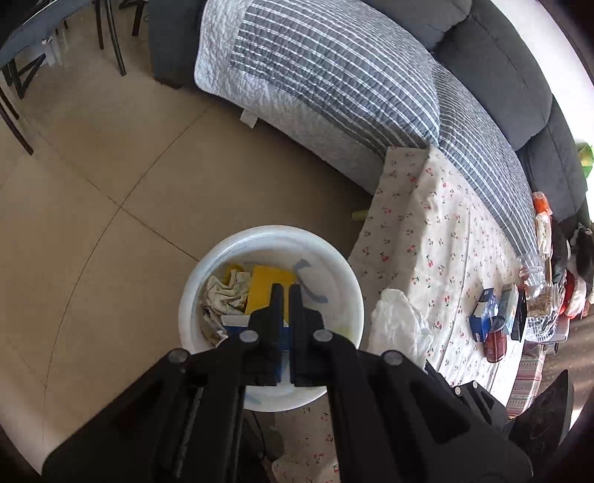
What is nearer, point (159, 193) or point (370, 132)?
point (370, 132)

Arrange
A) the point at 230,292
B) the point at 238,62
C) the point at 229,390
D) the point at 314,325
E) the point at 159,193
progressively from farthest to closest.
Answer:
the point at 159,193
the point at 238,62
the point at 230,292
the point at 314,325
the point at 229,390

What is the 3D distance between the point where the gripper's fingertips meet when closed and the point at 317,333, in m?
0.06

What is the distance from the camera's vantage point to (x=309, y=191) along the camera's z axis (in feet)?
1.97

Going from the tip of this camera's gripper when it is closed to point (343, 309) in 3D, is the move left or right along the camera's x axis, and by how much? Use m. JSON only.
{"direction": "right", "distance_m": 0.063}

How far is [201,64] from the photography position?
15.84 inches

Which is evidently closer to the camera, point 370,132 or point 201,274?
point 201,274

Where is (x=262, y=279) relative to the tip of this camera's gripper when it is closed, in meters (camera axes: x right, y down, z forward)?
(-0.034, 0.027, 0.179)

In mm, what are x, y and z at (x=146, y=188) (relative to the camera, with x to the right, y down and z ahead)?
(-345, -110, 472)

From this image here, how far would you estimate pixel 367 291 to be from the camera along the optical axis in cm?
33.0

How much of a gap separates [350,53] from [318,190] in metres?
0.37

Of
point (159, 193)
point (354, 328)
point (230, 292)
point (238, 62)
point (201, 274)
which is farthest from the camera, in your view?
point (159, 193)

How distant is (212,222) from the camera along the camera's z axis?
19.87 inches

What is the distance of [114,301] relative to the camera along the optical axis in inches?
15.28

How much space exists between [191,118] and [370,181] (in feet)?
1.70

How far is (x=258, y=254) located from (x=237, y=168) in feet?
1.11

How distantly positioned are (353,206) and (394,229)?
0.29 m

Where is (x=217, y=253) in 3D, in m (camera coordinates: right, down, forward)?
(-0.060, 0.017, 0.190)

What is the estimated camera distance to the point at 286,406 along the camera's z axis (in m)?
0.18

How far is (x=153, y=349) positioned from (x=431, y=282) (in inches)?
21.45

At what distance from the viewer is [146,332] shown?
1.307 ft

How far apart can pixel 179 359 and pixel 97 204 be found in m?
0.58

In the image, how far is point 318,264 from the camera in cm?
25.9

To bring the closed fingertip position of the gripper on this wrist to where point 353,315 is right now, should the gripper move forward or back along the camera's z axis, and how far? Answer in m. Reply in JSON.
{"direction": "forward", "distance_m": 0.099}

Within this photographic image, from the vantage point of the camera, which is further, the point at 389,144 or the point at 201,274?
the point at 389,144

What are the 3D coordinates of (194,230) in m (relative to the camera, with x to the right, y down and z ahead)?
(-0.212, -0.009, 0.488)

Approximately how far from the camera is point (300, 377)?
6.4 centimetres
